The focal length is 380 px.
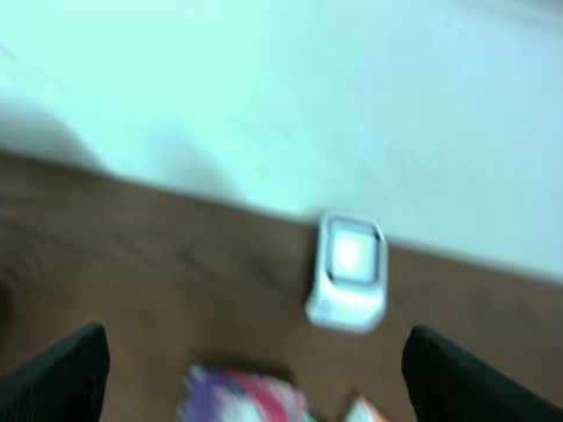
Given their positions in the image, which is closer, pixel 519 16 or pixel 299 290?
pixel 519 16

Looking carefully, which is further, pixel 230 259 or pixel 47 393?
pixel 230 259

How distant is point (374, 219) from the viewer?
599 mm

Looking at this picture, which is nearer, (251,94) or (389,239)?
(251,94)

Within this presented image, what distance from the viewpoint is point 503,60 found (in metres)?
0.400

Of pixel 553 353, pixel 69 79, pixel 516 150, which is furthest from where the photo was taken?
pixel 553 353

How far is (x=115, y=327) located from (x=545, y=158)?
55.7 centimetres

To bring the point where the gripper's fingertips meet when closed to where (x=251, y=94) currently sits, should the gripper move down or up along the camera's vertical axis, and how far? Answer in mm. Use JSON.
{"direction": "up", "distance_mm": 170}

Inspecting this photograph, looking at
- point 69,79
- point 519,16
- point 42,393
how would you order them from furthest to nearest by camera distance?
point 69,79 > point 519,16 > point 42,393

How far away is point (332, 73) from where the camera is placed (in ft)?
1.373

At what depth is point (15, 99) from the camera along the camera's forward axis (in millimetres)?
464

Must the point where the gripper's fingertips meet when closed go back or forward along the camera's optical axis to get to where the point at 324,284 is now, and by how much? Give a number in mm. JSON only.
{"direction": "forward", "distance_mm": 369}

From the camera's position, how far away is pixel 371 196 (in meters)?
0.559

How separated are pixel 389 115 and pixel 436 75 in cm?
6.4

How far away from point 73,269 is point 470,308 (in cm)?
55.7

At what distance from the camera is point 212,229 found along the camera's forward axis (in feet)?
1.788

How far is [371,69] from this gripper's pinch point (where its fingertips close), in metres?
0.383

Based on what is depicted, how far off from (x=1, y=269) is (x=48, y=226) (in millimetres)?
74

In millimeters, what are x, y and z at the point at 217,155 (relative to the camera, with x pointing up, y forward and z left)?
(76, 516, 88)

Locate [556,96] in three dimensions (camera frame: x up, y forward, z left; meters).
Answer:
(0.123, 0.427, -0.294)

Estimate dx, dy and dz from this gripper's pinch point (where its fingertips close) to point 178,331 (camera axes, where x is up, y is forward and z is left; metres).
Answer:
(-0.108, 0.347, 0.114)

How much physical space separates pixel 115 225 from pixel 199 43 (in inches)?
10.35

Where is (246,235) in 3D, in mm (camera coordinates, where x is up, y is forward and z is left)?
(-35, 554, 51)

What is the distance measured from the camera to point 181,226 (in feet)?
1.743

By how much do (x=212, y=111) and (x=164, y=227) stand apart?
0.176 metres

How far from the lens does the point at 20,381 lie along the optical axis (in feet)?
0.204

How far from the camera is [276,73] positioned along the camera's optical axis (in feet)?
1.385
